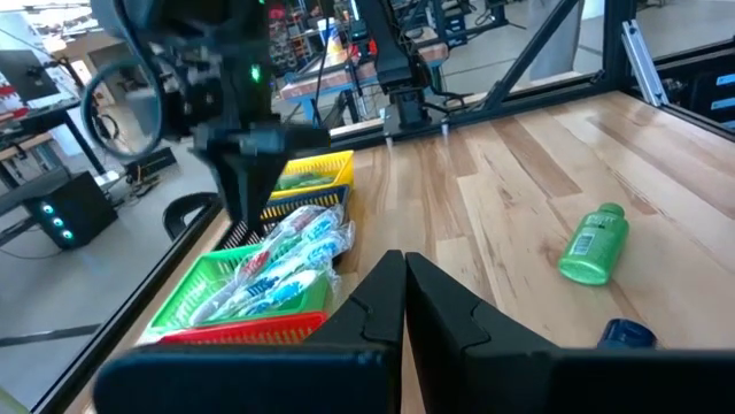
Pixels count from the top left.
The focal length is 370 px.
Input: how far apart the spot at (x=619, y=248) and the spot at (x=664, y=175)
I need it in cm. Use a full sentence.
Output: Between the spot at (x=619, y=248) and the spot at (x=664, y=175), the distance is 16.6 cm.
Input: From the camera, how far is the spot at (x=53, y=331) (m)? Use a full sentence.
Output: The estimated depth of the spot at (x=53, y=331) from the camera is 2.080 m.
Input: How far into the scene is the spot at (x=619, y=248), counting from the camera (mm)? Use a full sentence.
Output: Measured from the camera, the spot at (x=619, y=248) is 317 mm away.
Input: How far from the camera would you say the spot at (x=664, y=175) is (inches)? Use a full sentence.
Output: The spot at (x=664, y=175) has a depth from the camera of 16.2 in.
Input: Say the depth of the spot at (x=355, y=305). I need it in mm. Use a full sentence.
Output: In this image, the depth of the spot at (x=355, y=305) is roughly 72 mm.
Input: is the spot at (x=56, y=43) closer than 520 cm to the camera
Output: yes
